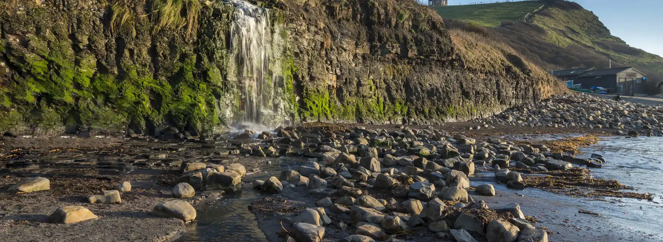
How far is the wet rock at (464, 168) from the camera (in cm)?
663.7
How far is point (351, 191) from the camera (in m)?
4.605
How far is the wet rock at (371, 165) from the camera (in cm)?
621.9
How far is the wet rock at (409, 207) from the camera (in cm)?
400.4
